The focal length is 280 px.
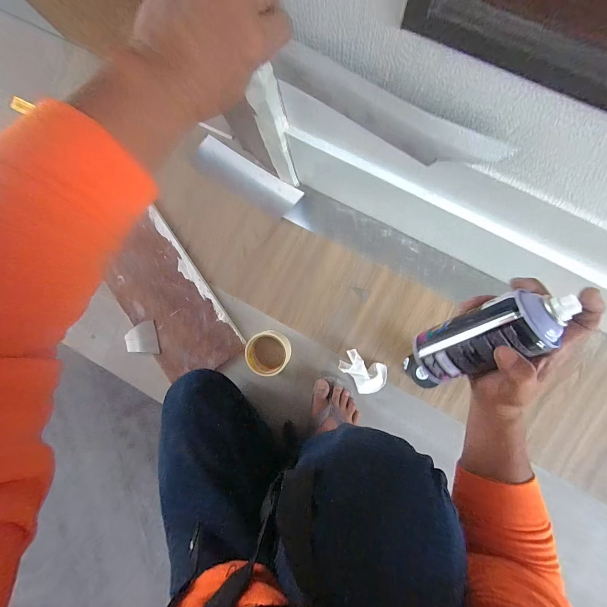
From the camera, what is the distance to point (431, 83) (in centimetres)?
24.5

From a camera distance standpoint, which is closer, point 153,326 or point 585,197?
point 585,197

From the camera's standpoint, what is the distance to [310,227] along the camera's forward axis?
24.17 inches

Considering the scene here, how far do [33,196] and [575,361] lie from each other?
2.722 ft

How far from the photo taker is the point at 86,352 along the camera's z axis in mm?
686

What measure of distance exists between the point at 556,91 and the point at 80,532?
3.661ft

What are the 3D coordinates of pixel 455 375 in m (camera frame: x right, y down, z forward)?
(0.175, 0.082, 0.322)

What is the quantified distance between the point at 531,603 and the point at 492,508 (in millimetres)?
92

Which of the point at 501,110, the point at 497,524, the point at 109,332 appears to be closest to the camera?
the point at 501,110

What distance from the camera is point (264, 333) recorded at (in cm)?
59.6

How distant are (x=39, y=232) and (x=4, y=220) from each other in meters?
0.016

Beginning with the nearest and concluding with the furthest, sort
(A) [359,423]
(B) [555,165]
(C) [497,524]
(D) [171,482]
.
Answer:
(B) [555,165] < (C) [497,524] < (D) [171,482] < (A) [359,423]

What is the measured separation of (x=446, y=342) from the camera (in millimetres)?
320

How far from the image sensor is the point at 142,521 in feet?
2.223

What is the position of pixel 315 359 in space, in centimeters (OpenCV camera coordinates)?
(2.7, 12.4, 62.0)

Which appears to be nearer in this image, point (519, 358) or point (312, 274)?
point (519, 358)

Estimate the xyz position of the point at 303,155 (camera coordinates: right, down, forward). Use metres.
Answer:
(0.000, -0.294, 0.559)

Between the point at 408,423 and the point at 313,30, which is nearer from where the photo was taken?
the point at 313,30

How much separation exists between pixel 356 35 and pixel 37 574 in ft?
3.937

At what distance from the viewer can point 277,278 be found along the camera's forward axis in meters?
0.634

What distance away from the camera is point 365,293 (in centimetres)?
61.3

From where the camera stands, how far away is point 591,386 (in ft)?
1.860

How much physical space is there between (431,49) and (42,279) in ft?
1.059
